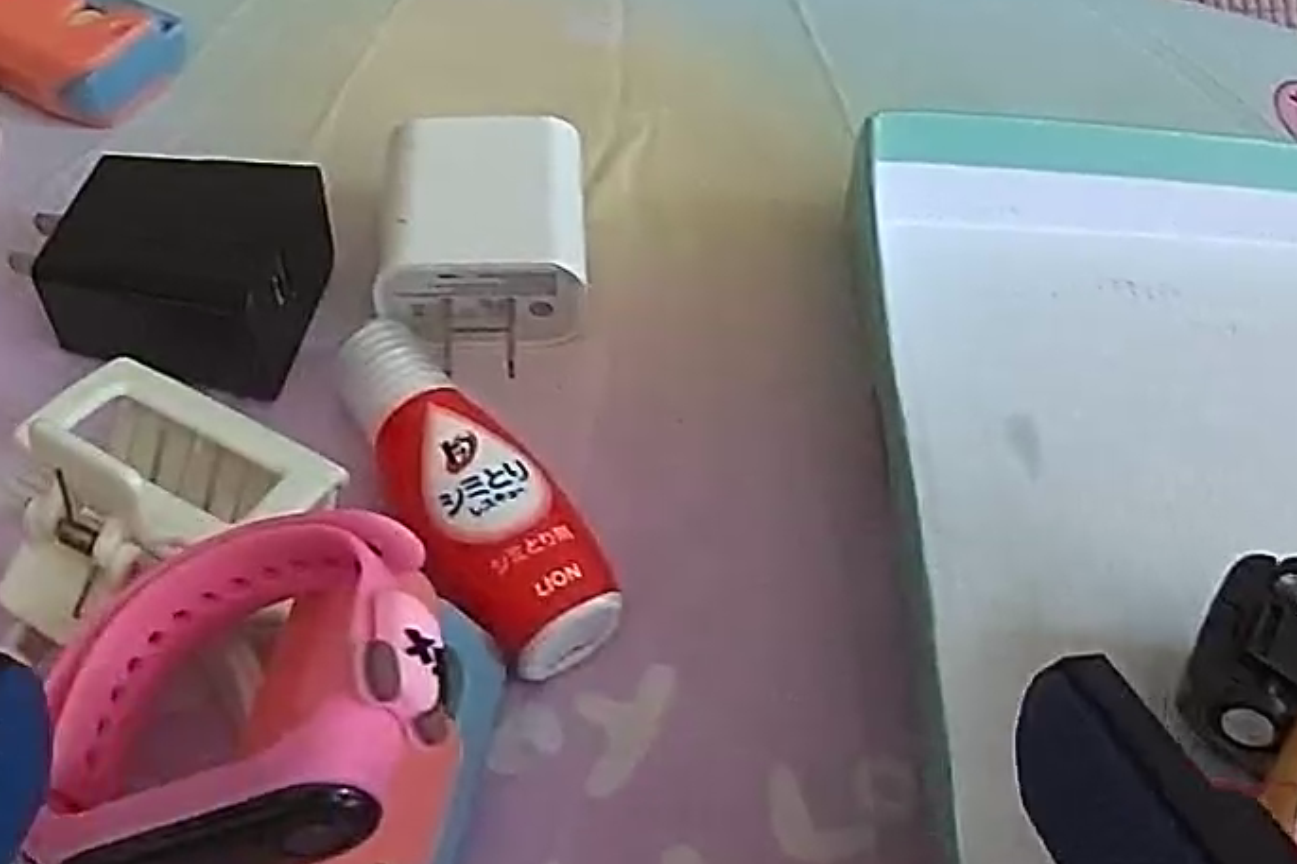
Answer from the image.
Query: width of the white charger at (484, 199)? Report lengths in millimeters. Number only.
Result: 40
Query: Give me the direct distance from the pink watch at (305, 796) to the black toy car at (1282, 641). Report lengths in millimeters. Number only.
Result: 155
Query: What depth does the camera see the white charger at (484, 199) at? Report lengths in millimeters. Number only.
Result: 233
